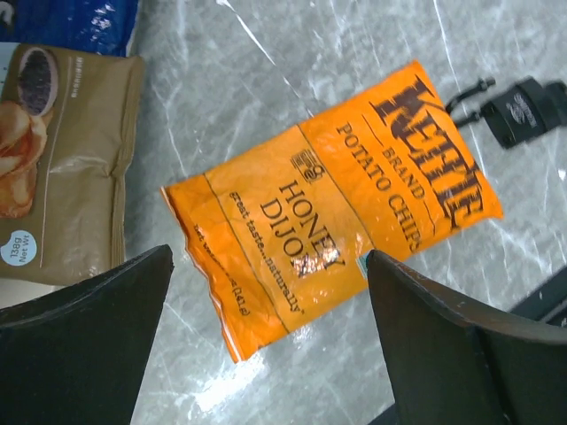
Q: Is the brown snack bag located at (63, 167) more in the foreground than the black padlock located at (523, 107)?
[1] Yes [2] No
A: [1] Yes
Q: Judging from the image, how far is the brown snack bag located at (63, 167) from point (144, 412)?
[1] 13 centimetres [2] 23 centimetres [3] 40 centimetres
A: [2] 23 centimetres
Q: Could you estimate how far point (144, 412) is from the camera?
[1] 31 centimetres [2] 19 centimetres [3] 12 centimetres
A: [1] 31 centimetres
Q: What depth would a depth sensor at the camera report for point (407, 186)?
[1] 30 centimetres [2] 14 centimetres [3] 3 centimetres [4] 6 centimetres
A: [1] 30 centimetres
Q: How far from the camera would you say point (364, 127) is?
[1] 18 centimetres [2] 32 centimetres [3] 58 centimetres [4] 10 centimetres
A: [2] 32 centimetres
